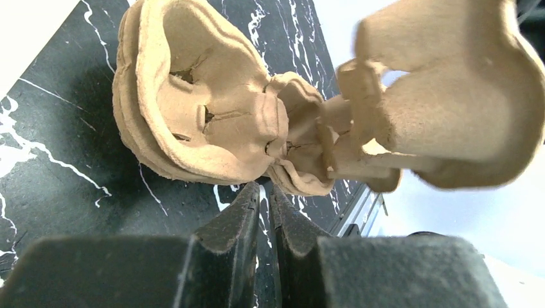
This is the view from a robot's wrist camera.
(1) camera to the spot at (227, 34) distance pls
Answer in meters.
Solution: It's about 0.163 meters away.
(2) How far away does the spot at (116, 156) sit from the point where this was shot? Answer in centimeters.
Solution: I'd estimate 16.4 centimeters.
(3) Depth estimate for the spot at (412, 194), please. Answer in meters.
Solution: The camera is 0.583 meters from the spot at (412, 194).
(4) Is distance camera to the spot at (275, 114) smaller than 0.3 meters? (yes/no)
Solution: yes
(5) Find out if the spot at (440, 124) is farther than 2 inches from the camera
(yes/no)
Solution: yes
